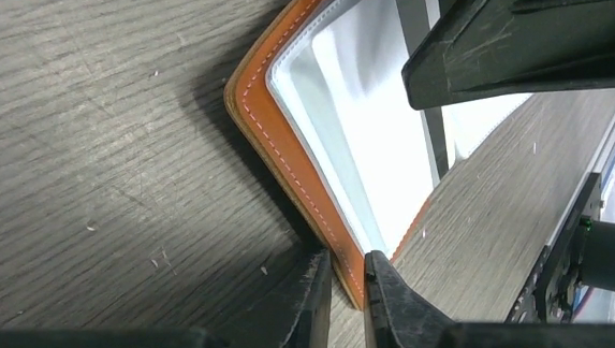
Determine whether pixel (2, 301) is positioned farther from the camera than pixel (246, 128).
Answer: No
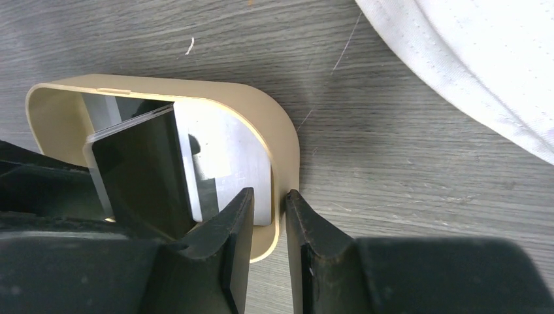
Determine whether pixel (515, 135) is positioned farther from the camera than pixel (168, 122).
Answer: No
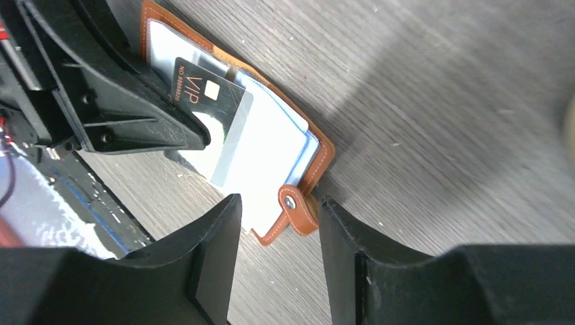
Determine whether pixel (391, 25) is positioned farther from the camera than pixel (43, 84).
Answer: No
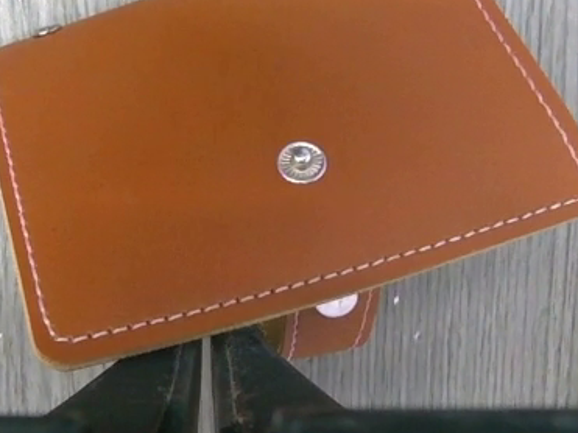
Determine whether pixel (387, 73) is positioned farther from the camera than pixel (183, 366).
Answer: Yes
